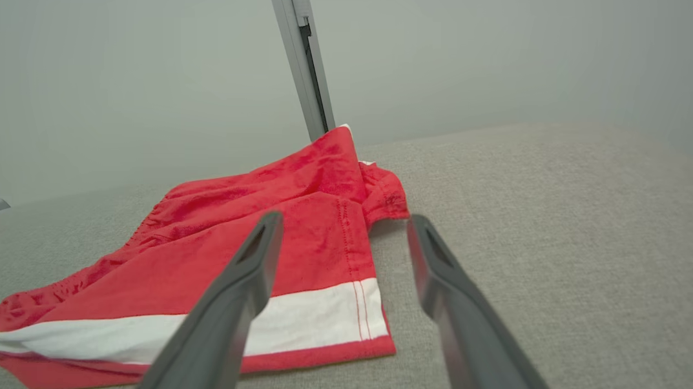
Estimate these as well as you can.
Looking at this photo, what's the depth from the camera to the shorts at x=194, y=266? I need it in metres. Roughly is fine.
The depth is 0.23 m.
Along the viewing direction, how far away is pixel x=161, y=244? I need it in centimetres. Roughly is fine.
Estimated at 26 cm.
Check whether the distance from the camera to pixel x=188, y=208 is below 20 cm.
Nope.
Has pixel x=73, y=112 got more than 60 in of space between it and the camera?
Nope.
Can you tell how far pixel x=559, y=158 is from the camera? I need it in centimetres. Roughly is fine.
Estimated at 32 cm.
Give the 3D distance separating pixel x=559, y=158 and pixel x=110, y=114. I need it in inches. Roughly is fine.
It's about 34 in.
